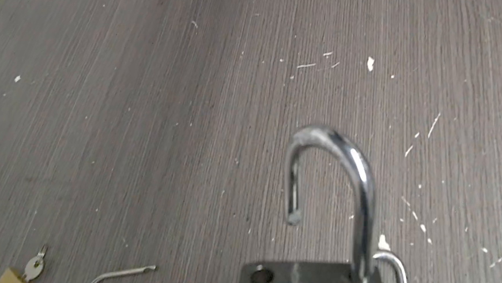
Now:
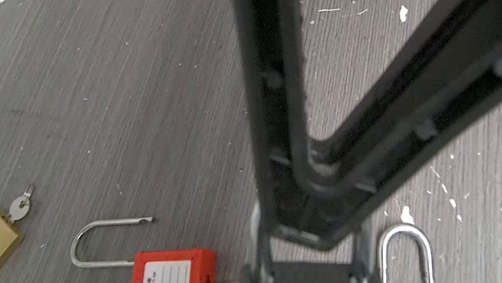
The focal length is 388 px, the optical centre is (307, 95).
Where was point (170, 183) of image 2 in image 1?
[171, 232]
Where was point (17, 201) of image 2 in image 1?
[32, 261]
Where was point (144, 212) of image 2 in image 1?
[148, 262]
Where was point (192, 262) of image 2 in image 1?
out of view
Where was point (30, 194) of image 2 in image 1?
[43, 254]
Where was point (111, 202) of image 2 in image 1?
[118, 255]
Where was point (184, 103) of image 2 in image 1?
[181, 158]
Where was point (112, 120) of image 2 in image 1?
[117, 179]
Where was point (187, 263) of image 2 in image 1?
out of view
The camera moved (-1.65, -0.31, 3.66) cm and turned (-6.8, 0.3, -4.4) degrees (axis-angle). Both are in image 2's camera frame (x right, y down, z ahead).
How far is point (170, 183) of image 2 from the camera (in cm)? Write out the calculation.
In image 1: (171, 232)
Lens distortion: small, but non-square pixels can throw off triangulation
Depth by eye ≈ 27.5 cm
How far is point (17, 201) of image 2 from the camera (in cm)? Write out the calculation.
In image 1: (32, 261)
Lens distortion: small, but non-square pixels can throw off triangulation
Depth by eye ≈ 28.9 cm
